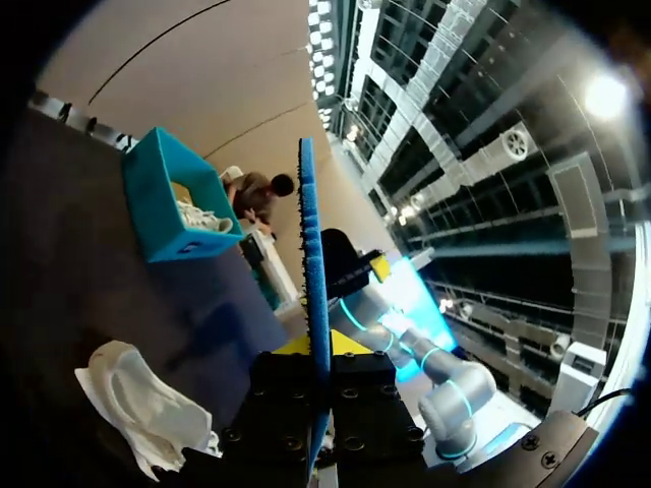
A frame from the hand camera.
Comparing point (216, 210) and point (477, 289), the smaller distance from the camera belongs to point (216, 210).
Point (372, 150) has a depth from the camera of 6.61 meters.
The camera is separated from point (424, 216) by 6.42 meters.
A straight line from point (216, 210) to point (424, 216) would be 6.87 meters long.
Taking depth into account, point (339, 215) and point (245, 291) are 1.84 meters apart.
By my estimate, point (466, 299) is 5.80 meters from the camera.
Seen from the camera, point (339, 215) lies at a depth of 2.50 meters.
From where the picture was taken, point (245, 291) is about 0.82 meters away.
